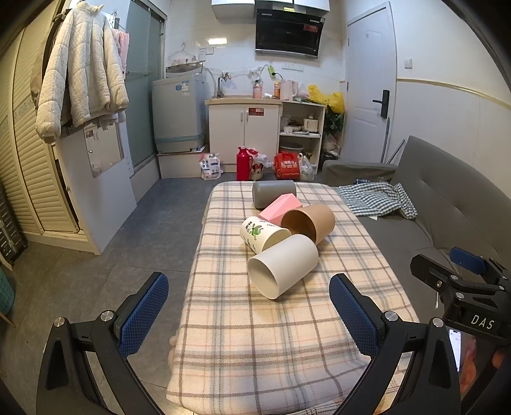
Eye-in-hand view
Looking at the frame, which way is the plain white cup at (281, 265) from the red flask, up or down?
down
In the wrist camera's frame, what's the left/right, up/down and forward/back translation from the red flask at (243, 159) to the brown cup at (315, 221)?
right by 6.3 inches; down by 21.1 inches; back by 53.2 inches
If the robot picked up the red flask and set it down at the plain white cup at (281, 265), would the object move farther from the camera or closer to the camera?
closer
